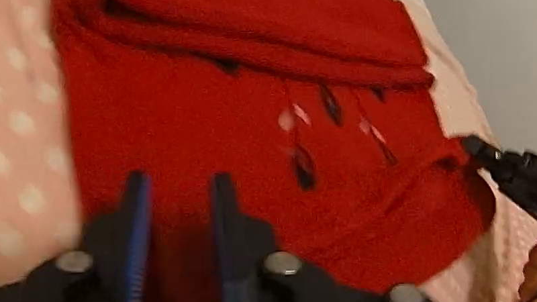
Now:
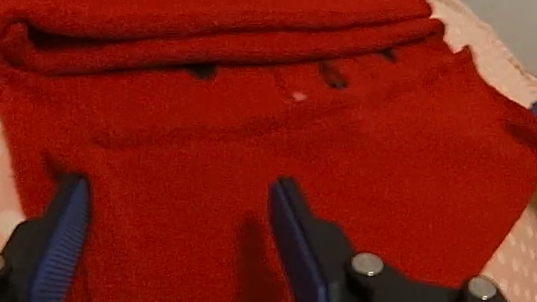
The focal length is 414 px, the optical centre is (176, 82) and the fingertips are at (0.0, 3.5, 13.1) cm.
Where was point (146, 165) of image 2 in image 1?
[174, 139]
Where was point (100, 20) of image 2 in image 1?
[161, 1]
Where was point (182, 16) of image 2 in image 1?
[227, 15]
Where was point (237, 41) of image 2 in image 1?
[265, 49]
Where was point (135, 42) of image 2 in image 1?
[183, 28]
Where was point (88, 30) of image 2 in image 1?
[151, 8]
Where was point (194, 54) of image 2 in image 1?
[228, 51]
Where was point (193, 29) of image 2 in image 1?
[234, 29]
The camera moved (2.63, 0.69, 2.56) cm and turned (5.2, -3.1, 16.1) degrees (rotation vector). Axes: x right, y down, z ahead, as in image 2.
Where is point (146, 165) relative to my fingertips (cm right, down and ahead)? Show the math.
Match in image 1: (174, 139)
Lens distortion: small
With the camera's turn undone = (174, 139) rotated by (-5.2, 3.1, -16.1) degrees = (218, 173)
Shift in x = 218 - 146 = 72 px
Pixels from centre = 218 - 176 = 42 px
Depth = (focal length * move right - pixels from centre * move ahead) / shift = (414 * 2.63 - 42 * 2.56) / 72 = (1088.82 - 107.52) / 72 = 981.3 / 72 = 13.6 cm
Right of the camera = (x - centre x) * depth / focal length = (146 - 176) * 13.6 / 414 = -1.0 cm
Down from the camera = (y - centre y) * depth / focal length = (165 - 82) * 13.6 / 414 = 2.7 cm
Offset = (right, down, depth) - fingertips = (-1.0, 2.7, 13.6) - (0.0, 3.5, 13.1) = (-1.0, -0.8, 0.5) cm
Would the fingertips close on that exact spot? maybe
